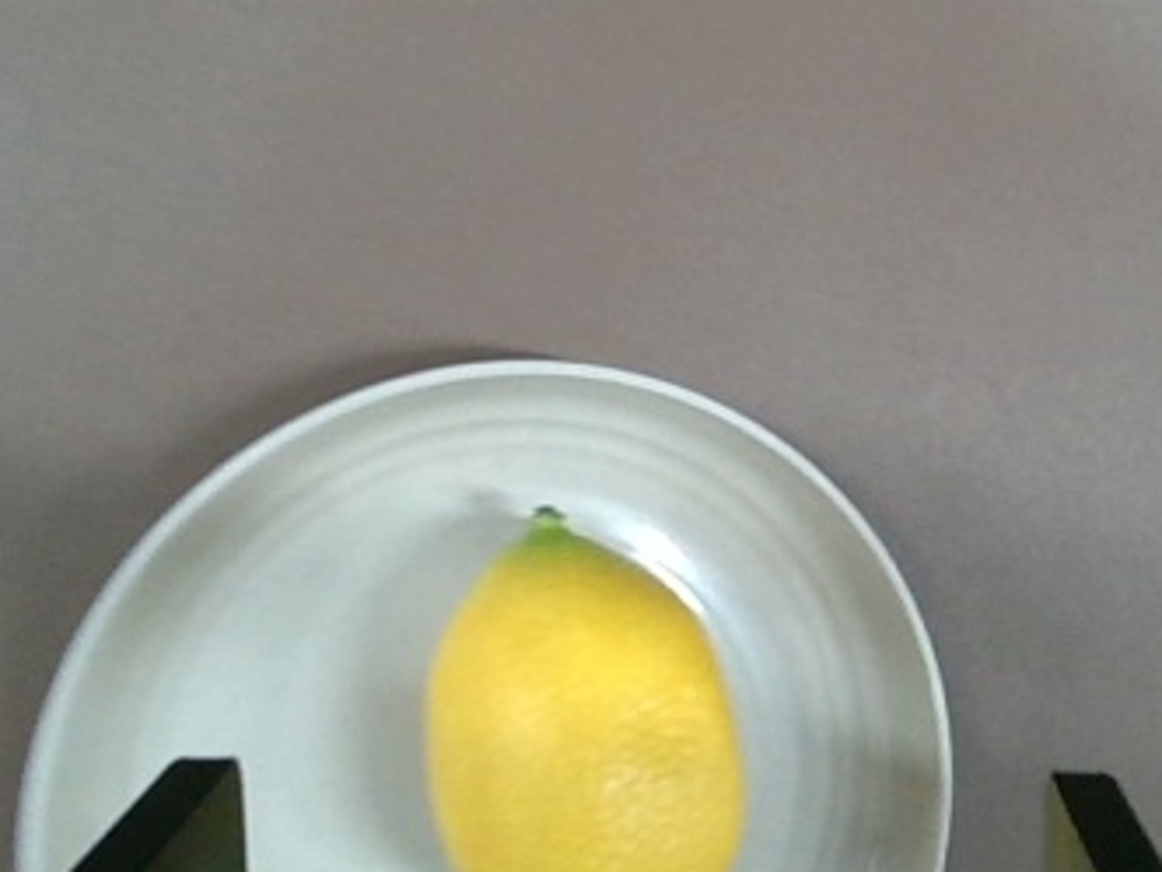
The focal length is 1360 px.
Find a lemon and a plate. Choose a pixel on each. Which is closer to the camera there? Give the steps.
Lemon: at (586, 765), depth ≈ 25.2 cm
Plate: at (267, 632), depth ≈ 28.7 cm
Comparison: 25.2 < 28.7
Closer: lemon
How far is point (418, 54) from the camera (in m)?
0.308
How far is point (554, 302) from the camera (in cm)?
31.5
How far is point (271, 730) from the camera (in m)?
0.289
